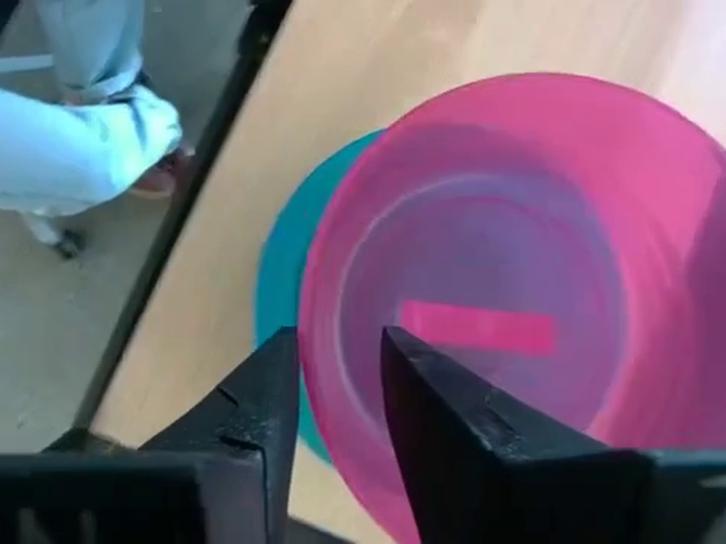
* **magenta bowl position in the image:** (534, 302)
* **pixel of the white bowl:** No white bowl in view
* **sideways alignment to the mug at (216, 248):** Mug not found
